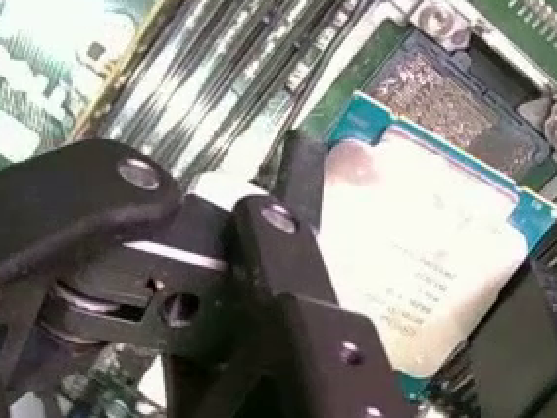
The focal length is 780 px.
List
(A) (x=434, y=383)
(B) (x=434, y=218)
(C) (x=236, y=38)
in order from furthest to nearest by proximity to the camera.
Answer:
(A) (x=434, y=383) > (C) (x=236, y=38) > (B) (x=434, y=218)

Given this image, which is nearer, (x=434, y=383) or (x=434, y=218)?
(x=434, y=218)

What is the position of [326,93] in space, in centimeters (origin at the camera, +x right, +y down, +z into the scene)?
(1.4, -3.1, 21.8)

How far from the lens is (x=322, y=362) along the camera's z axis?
3.26 inches

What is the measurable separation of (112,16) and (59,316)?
5.16 inches

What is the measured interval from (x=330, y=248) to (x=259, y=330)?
0.185 ft

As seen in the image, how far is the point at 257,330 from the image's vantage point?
0.10 m

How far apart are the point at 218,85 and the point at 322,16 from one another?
3.4cm

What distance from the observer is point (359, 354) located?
88mm

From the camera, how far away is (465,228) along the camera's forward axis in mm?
147

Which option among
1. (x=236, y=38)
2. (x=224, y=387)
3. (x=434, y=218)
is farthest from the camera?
(x=236, y=38)

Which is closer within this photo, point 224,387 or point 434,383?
point 224,387

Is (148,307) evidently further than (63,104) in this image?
No

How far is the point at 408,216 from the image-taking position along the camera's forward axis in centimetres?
14.6

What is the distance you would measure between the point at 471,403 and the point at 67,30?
16.7 cm

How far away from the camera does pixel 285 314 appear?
9.1 centimetres

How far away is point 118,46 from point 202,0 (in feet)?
0.09

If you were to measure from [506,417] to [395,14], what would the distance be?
0.380ft

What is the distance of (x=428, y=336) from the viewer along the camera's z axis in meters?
0.16

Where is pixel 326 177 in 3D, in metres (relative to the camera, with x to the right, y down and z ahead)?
(0.009, -0.006, 0.145)

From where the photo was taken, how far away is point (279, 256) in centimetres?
10.6

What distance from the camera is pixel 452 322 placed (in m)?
0.16

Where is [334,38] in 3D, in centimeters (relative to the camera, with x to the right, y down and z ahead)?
(1.5, -4.5, 21.1)
